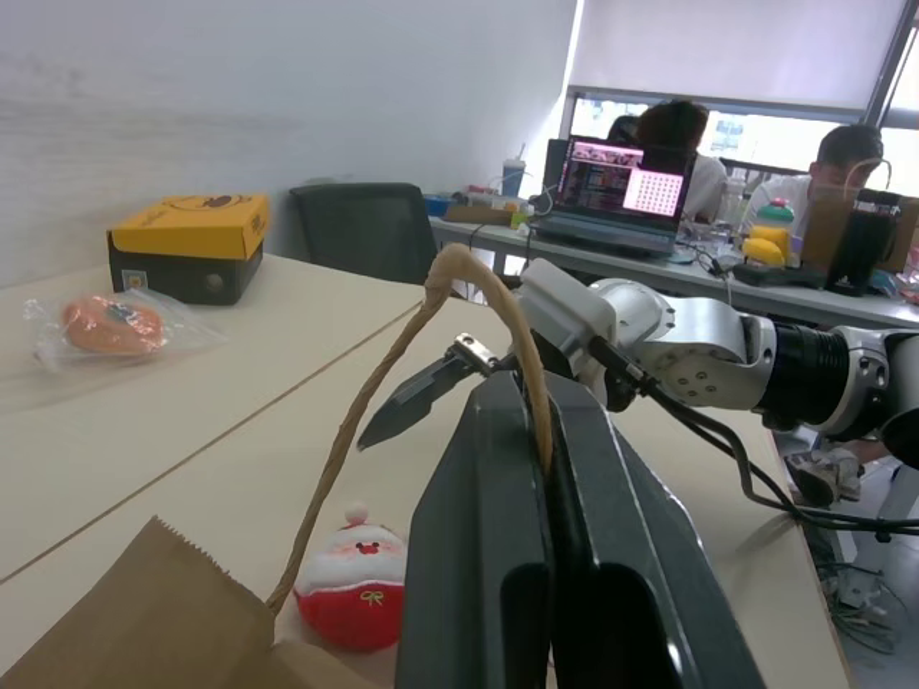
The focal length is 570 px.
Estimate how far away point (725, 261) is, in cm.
128.9
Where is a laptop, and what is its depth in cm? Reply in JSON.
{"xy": [621, 194], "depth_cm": 138.6}
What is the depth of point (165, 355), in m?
0.56
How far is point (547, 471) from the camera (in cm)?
6.8
